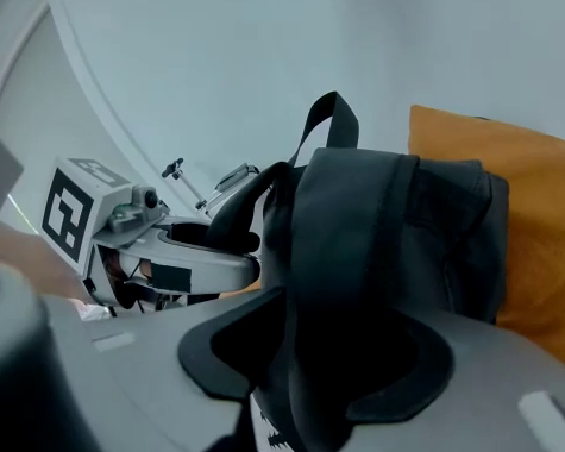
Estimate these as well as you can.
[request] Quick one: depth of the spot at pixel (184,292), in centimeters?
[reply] 12.8 cm
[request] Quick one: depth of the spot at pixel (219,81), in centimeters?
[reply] 77.3 cm
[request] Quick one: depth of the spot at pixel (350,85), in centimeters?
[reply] 66.0 cm
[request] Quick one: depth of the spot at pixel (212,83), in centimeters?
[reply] 77.5 cm
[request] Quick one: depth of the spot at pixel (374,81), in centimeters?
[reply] 60.5 cm
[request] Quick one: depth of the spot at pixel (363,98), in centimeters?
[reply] 66.9 cm
